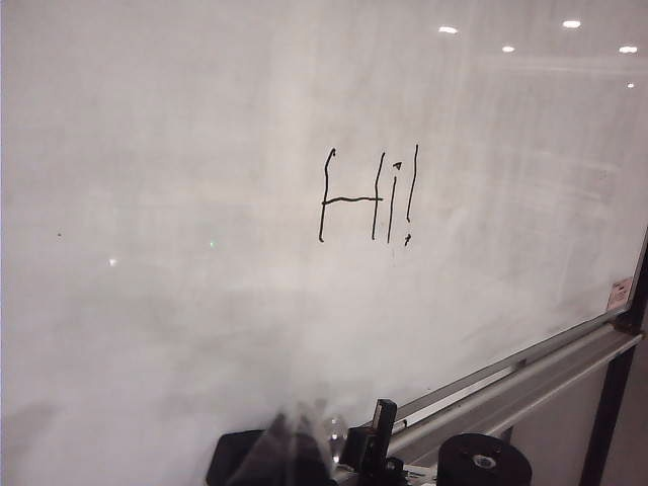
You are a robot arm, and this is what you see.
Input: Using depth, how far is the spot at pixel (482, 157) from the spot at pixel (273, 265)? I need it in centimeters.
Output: 29.6 centimetres
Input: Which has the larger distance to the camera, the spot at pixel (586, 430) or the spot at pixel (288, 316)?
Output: the spot at pixel (586, 430)
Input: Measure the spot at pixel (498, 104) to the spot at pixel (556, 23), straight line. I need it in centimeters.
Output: 13.4 centimetres
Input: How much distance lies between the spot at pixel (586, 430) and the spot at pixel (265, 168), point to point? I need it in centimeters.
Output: 125.5 centimetres
